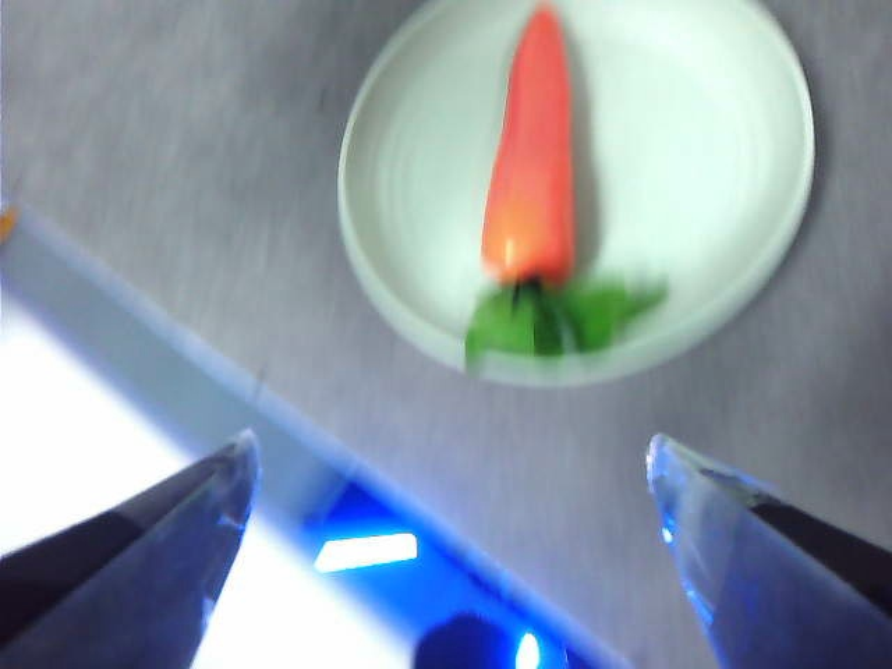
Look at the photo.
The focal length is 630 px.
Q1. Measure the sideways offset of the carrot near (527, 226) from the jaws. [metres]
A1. Right: 0.03 m

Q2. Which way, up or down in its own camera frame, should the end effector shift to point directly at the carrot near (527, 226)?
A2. Up

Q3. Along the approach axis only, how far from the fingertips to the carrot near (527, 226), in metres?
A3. 0.13 m

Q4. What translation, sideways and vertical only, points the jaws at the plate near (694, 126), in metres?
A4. Right: 0.10 m and up: 0.06 m

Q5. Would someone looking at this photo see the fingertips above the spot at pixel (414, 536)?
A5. Yes

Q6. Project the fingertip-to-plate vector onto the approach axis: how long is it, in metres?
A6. 0.17 m

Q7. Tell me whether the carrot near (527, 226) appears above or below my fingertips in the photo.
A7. Above

